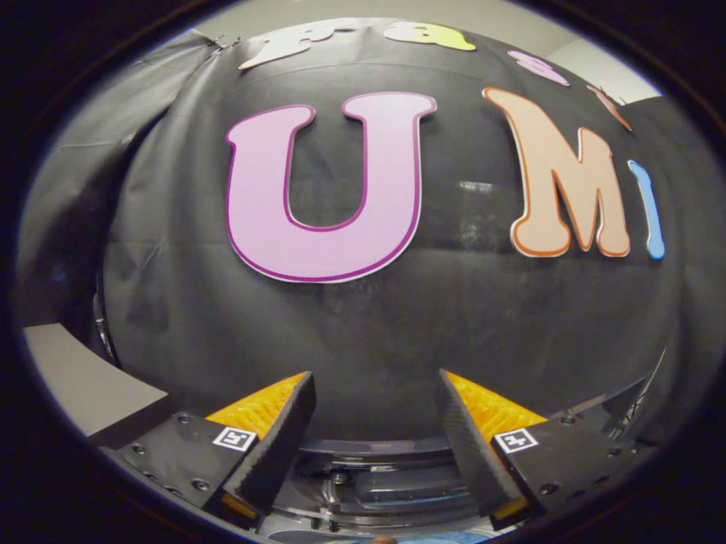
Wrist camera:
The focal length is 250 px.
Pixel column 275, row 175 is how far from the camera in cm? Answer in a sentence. Pixel column 275, row 175 sits about 27.9 centimetres away.
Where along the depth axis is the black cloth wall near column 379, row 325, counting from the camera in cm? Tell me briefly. 27.7 centimetres, roughly.
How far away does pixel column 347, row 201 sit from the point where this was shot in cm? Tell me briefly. Somewhere near 27.0 centimetres.
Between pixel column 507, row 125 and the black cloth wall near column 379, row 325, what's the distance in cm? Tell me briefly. Best guess: 36.9 centimetres.
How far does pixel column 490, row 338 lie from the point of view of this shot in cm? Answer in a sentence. It's roughly 26.7 centimetres from the lens.
